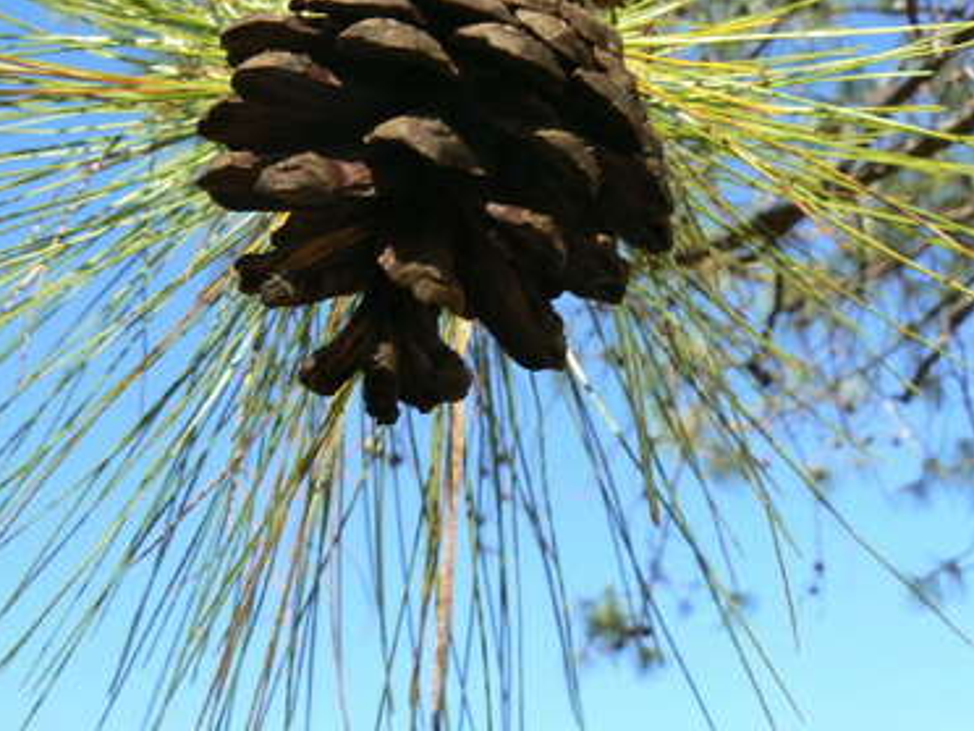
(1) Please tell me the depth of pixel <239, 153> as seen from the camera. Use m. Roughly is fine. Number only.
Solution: 0.41
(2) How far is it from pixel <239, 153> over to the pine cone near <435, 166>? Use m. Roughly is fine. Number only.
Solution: 0.04
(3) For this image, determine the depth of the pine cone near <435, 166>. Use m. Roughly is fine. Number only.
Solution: 0.41
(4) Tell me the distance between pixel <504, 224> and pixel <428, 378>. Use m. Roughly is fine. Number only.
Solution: 0.03
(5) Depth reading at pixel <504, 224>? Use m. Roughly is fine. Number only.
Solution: 0.40
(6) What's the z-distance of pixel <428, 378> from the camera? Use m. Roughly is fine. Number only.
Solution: 0.41
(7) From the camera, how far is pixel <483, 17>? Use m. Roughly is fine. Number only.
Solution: 0.40
